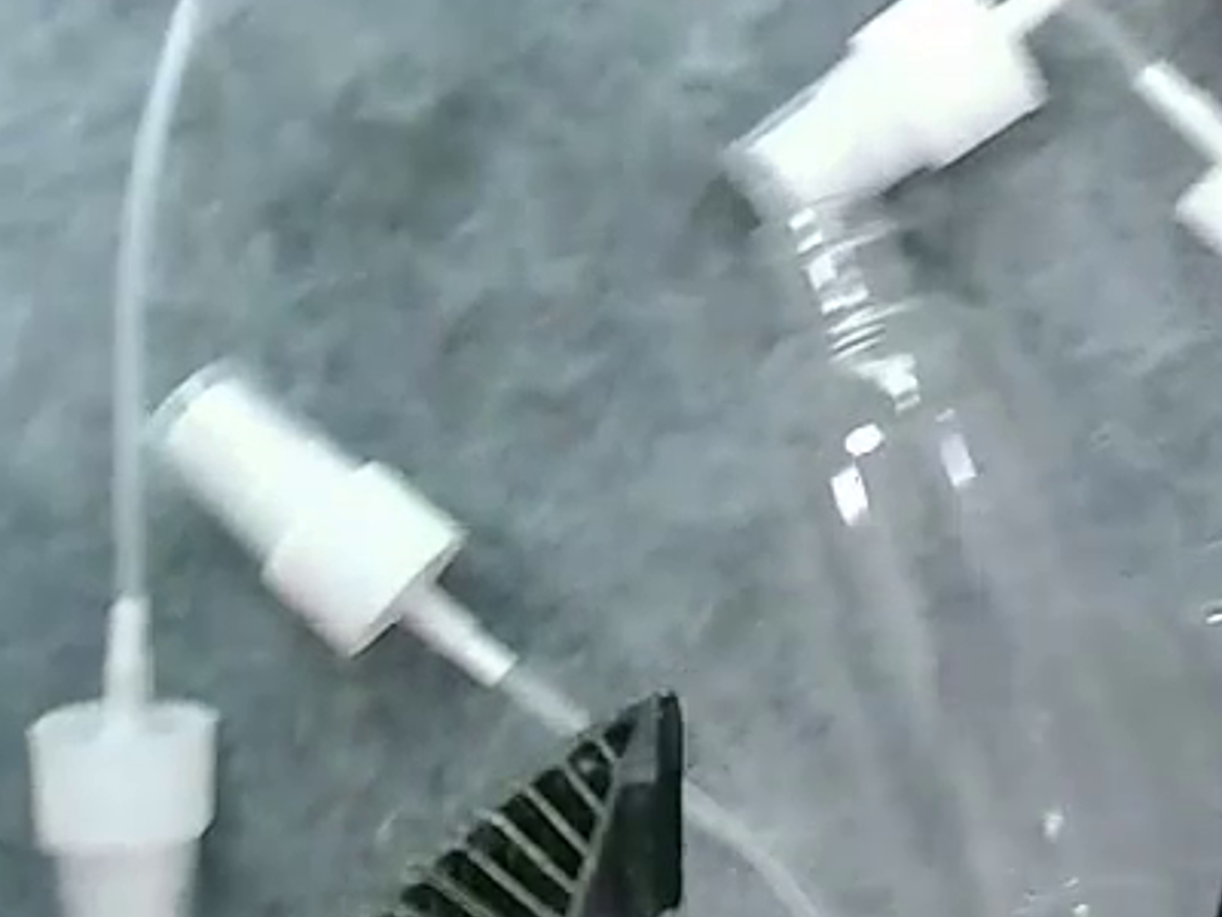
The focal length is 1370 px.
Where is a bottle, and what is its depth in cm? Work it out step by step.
Pixel: (1006, 722)
Edges: (813, 678), (1068, 559)
Apparent size = sqrt((1068 - 813)**2 + (678 - 559)**2) = 281 px
True size ~ 4.4 cm
Depth = focal length * true size / apparent size = 1370 * 4.4 / 281 = 21.5 cm
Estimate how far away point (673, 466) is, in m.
0.21
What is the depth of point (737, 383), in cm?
21.0
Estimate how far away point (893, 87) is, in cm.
19.9
